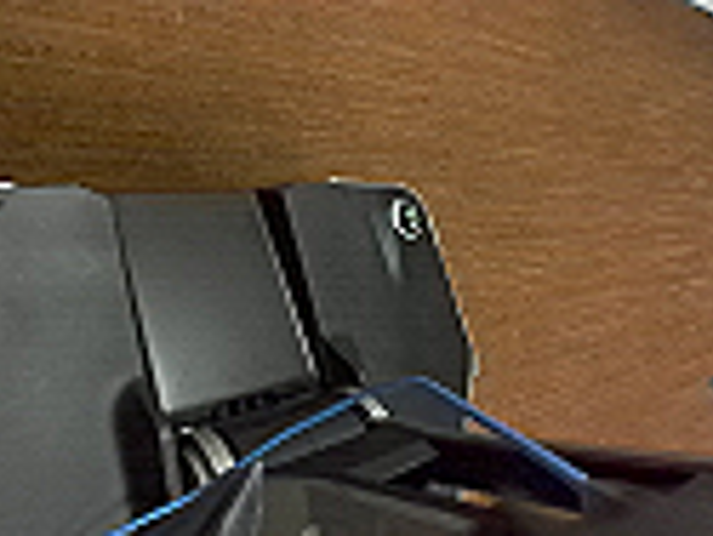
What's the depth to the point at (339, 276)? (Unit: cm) 60.8 centimetres
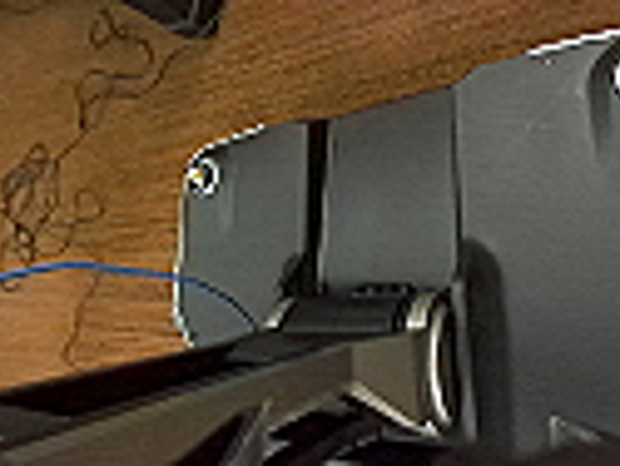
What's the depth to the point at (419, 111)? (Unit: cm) 54.1 centimetres
